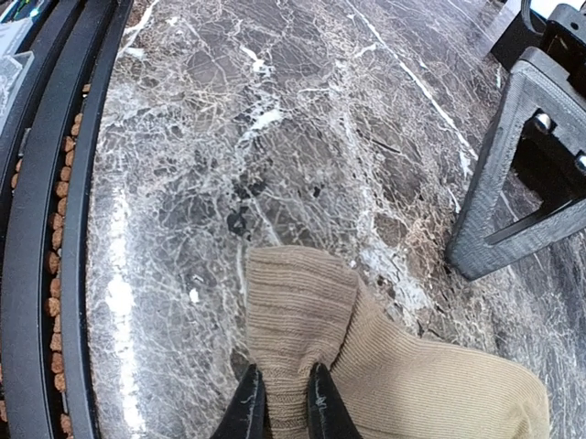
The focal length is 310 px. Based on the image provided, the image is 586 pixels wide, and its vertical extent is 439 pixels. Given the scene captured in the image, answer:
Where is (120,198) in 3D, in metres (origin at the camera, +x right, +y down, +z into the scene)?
(-0.067, -0.009, 0.116)

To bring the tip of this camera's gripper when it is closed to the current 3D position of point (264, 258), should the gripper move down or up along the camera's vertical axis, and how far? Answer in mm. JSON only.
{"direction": "up", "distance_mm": 38}

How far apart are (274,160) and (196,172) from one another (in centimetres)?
3.5

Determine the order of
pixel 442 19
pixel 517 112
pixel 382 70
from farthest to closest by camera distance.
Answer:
1. pixel 442 19
2. pixel 382 70
3. pixel 517 112

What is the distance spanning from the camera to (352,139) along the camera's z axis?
15.5 centimetres

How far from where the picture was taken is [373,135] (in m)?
0.16

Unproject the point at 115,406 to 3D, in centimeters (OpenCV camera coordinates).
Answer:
(-5.8, 6.4, 8.4)

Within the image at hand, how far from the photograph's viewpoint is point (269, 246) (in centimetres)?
12.1

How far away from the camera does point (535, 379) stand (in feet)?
0.38

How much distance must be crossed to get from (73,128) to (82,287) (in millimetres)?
83

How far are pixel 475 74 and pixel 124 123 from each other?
0.29m

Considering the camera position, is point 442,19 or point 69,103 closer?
point 69,103

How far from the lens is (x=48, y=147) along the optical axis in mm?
117

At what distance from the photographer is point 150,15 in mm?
171

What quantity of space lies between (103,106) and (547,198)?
22.3 cm

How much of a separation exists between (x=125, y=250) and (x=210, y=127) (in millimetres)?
68

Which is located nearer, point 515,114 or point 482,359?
point 515,114

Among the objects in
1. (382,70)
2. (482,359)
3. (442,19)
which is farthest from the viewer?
(442,19)

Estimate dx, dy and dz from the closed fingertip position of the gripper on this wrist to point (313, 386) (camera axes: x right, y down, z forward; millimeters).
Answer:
(7, -7, -17)

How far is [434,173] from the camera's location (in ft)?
0.52

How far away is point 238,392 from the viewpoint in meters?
0.07

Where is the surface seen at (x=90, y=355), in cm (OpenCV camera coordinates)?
(-6.8, 4.7, 8.9)

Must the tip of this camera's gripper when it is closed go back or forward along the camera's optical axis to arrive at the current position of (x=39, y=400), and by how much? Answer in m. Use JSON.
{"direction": "back", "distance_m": 0.018}

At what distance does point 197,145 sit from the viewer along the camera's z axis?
134 millimetres

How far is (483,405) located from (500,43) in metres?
0.36

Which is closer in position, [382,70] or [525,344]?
[525,344]

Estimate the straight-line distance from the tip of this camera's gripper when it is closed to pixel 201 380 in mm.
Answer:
29
